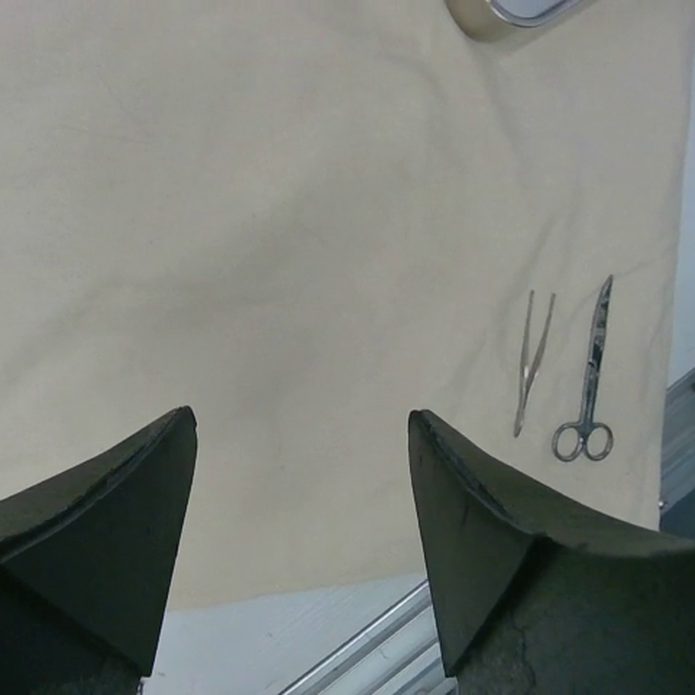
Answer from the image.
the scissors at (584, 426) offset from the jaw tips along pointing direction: 0.143 meters
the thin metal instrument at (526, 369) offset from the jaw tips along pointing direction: 0.162 meters
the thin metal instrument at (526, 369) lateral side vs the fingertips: right
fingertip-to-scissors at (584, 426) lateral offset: 0.194 meters to the right
